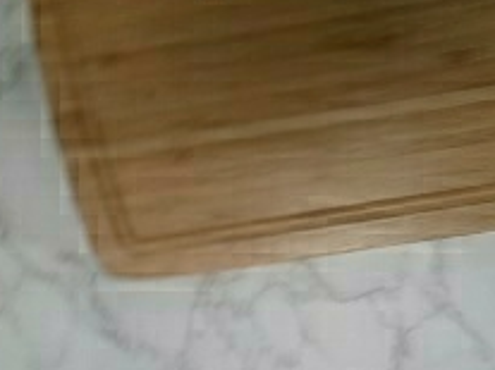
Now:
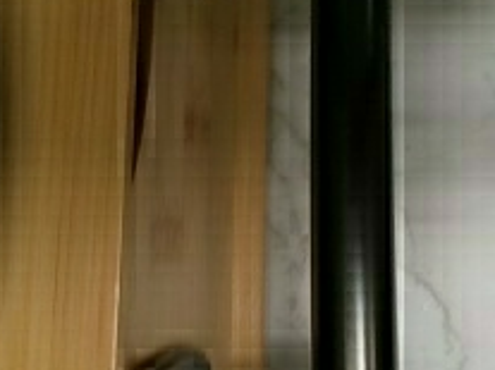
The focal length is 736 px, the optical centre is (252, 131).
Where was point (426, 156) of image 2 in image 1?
out of view
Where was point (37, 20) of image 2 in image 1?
out of view
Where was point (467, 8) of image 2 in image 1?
out of view
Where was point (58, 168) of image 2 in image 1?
out of view
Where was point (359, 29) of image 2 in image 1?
out of view
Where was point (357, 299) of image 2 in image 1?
out of view
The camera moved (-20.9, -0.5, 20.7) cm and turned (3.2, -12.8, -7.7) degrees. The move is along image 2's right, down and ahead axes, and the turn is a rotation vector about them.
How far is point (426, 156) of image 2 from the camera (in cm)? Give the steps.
In image 1: out of view, so can't triangulate
Estimated depth: about 26.8 cm
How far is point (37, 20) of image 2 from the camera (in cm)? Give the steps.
In image 1: out of view, so can't triangulate
Estimated depth: about 16.6 cm
